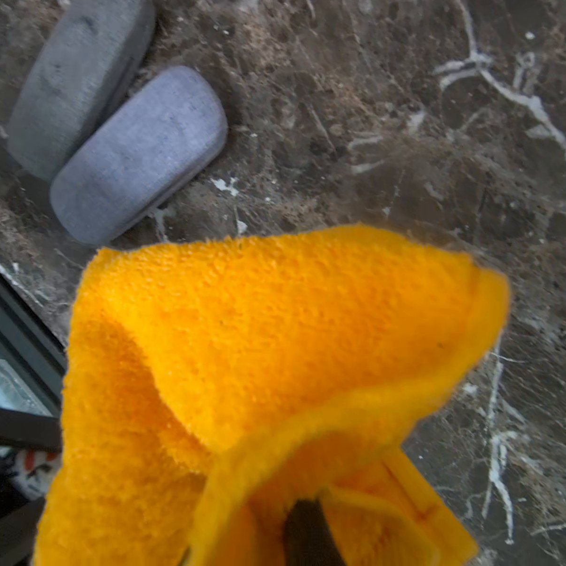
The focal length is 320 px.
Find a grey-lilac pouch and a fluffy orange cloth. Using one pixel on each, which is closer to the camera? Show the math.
Grey-lilac pouch: pixel (163, 136), depth ≈ 22.8 cm
Fluffy orange cloth: pixel (264, 358), depth ≈ 7.7 cm
Comparison: 7.7 < 22.8
Closer: fluffy orange cloth
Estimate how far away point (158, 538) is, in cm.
8.6
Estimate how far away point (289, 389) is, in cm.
7.5
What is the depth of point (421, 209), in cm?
22.6
